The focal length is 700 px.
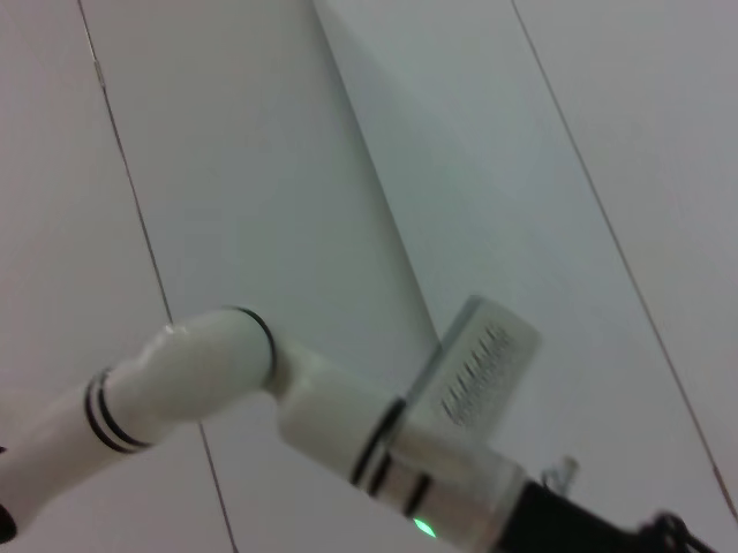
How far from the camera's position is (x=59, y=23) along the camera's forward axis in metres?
1.02

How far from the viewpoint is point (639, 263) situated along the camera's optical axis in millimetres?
763

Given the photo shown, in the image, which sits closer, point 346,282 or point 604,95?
point 604,95

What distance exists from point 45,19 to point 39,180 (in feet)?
0.78

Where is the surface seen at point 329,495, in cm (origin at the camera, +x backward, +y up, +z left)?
(-102.5, -31.9, 7.0)

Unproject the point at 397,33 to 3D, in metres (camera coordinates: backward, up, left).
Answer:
(-1.076, 0.375, -0.031)

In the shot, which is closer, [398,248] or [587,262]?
[587,262]

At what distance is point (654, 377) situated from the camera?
766 mm

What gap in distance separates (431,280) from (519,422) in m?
0.26

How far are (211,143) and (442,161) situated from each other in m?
0.35

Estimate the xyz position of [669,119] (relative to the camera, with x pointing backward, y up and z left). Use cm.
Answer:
(-71.1, 16.1, -29.5)

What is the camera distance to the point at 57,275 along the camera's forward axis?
3.158ft

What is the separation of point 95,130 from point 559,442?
30.62 inches

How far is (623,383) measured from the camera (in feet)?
2.64

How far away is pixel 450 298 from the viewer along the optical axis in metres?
1.06

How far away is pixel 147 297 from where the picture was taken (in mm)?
1000

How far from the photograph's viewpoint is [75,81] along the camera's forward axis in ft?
3.33

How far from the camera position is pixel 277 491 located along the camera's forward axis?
100.0cm

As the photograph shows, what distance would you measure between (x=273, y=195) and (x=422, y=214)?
234 mm

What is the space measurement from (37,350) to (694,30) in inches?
33.99

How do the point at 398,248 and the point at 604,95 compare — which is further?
the point at 398,248
